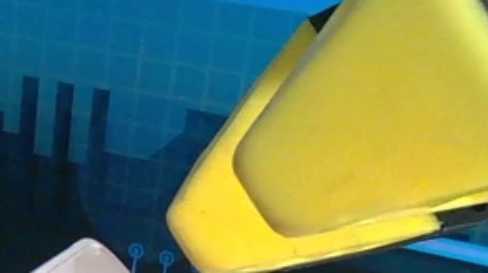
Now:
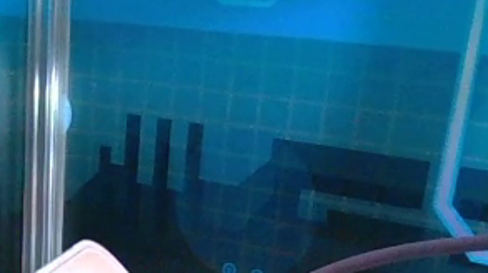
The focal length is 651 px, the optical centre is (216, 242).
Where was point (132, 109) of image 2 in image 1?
[28, 70]
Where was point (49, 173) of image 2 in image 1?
out of view
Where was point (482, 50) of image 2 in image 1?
hidden
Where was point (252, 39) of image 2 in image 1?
out of view
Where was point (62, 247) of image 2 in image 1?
out of view
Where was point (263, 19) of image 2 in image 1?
out of view
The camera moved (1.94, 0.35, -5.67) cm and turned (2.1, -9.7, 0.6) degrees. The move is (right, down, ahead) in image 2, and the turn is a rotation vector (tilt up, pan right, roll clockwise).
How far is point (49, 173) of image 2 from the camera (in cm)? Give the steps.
Same point in image 1: out of view, so can't triangulate
Depth ≈ 84.9 cm
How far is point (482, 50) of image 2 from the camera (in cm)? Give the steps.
Same point in image 1: hidden, so can't triangulate
Depth ≈ 62.3 cm
